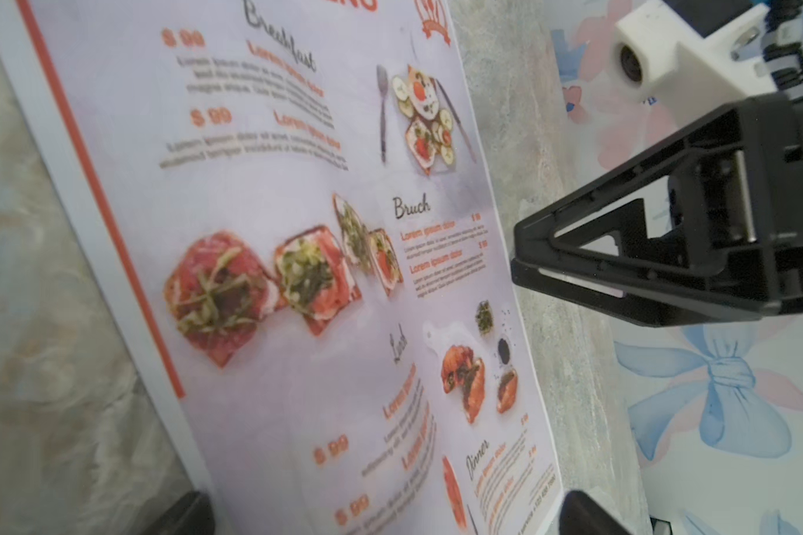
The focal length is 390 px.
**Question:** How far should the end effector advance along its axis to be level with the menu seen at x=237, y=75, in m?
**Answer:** That'd be 0.073 meters.

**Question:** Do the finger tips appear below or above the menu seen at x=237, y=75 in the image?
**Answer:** The finger tips appear below the menu seen at x=237, y=75 in the image.

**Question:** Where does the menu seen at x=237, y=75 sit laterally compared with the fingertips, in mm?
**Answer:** It comes to 46 millimeters to the left.

